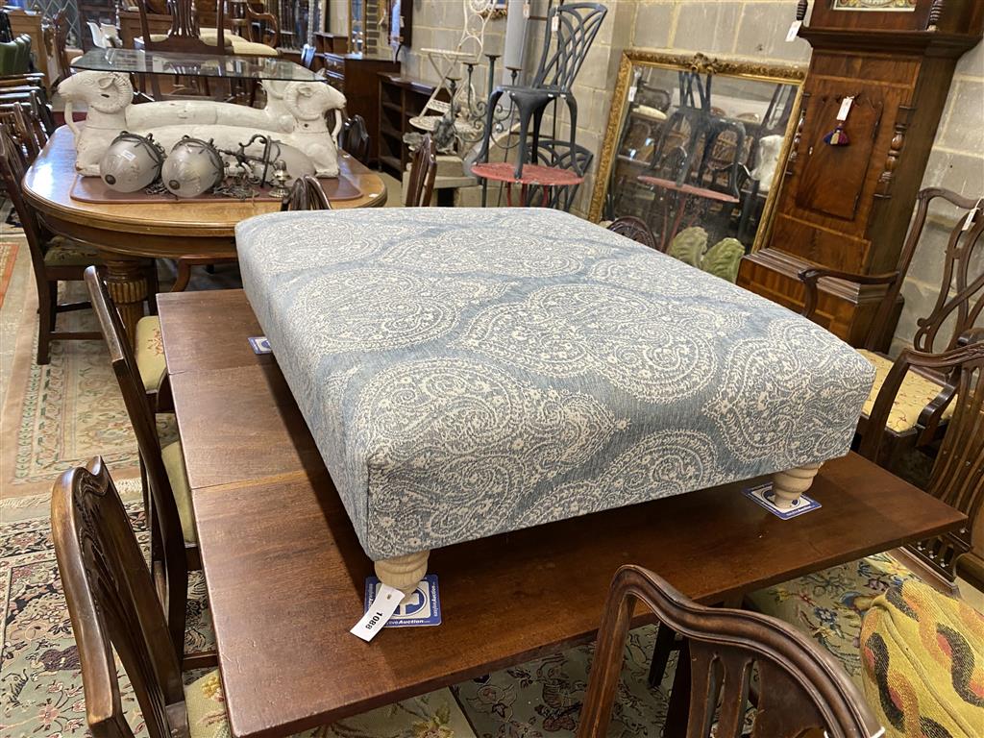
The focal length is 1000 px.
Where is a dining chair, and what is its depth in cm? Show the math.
Pixel: (154, 474)
Edges: (91, 267), (201, 659)
Size in the image = sqrt((201 - 91)^2 + (659 - 267)^2) = 407 px
True size ≈ 85.3 cm
Distance = focal length * true size / size in the image = 1000 * 85.3 / 407 = 209.6 cm
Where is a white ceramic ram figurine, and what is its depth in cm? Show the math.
Pixel: (202, 118)
Edges: (66, 114), (339, 124)
Size in the image = sqrt((339 - 66)^2 + (124 - 114)^2) = 273 px
True size ≈ 94.2 cm
Distance = focal length * true size / size in the image = 1000 * 94.2 / 273 = 345.1 cm
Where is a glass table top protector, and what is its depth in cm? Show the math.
Pixel: (192, 64)
Edges: (72, 62), (316, 76)
Size in the image = sqrt((316 - 72)^2 + (76 - 62)^2) = 244 px
True size ≈ 93.5 cm
Distance = focal length * true size / size in the image = 1000 * 93.5 / 244 = 383.2 cm
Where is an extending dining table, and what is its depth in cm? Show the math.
Pixel: (154, 220)
Edges: (44, 223), (383, 203)
Size in the image = sqrt((383 - 44)^2 + (223 - 203)^2) = 340 px
True size ≈ 105.5 cm
Distance = focal length * true size / size in the image = 1000 * 105.5 / 340 = 310.3 cm
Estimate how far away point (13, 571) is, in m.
2.61
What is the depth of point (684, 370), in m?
1.70
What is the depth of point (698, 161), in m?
3.69
